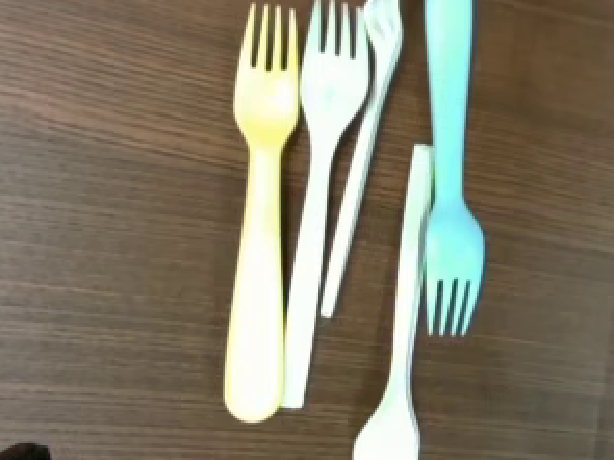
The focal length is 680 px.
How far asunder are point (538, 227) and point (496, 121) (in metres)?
0.050

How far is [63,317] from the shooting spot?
10.02 inches

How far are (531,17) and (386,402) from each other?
0.184m

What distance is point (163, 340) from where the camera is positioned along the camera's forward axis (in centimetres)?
25.8

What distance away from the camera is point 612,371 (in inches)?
11.18

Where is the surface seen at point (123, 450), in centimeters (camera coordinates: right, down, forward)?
(-6.5, 8.0, 25.1)

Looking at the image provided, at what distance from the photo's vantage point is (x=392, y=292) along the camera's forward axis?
0.274 metres

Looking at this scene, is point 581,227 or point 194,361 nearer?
point 194,361

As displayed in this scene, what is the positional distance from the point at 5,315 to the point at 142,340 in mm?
48

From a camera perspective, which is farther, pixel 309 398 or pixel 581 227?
pixel 581 227

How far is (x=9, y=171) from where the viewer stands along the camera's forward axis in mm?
259

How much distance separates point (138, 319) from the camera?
258 millimetres

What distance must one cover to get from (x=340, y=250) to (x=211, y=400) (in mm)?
75

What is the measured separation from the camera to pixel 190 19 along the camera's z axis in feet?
0.908

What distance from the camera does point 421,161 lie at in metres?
0.281

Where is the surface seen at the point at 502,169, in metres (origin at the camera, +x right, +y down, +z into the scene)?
(0.086, -0.026, 0.289)

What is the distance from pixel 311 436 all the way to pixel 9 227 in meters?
0.135

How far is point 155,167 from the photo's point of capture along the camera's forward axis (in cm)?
26.6

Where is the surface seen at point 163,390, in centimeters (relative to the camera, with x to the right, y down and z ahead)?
(-5.2, 5.9, 25.6)

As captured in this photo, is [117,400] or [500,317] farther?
[500,317]

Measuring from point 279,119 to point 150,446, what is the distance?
5.20 inches
